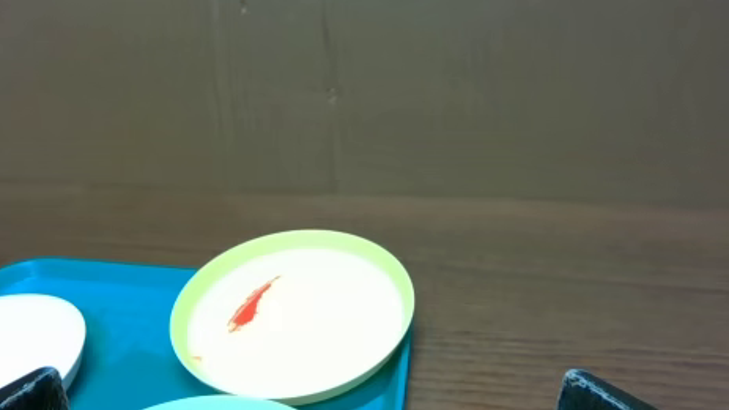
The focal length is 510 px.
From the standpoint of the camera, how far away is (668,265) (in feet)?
1.561

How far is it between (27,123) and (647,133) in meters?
0.805

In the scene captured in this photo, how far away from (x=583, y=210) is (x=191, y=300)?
0.425 metres

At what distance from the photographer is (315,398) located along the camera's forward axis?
0.320 meters

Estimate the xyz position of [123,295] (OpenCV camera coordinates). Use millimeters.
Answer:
(-223, 84, 449)

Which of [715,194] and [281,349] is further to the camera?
[715,194]

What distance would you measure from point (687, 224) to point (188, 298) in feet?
1.602

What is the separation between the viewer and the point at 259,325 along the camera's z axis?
15.39 inches

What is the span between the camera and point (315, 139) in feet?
2.082

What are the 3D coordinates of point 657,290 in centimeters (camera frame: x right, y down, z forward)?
(23.8, 7.1, 44.4)

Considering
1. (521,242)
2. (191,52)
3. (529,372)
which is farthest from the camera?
(191,52)

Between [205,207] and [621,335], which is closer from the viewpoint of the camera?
[621,335]

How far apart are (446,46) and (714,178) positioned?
1.019 feet

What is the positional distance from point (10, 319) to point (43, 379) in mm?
410

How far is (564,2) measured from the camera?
20.87 inches

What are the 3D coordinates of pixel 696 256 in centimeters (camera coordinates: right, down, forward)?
(29.6, 4.6, 49.1)

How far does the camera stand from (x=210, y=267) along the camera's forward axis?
428mm

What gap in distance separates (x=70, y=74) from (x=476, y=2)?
0.532 metres

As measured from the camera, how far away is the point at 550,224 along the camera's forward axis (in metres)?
0.556

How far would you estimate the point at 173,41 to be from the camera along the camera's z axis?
2.021ft

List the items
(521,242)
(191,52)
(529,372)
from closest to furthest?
(529,372), (521,242), (191,52)

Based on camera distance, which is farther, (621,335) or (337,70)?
(337,70)

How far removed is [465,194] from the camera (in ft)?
2.065
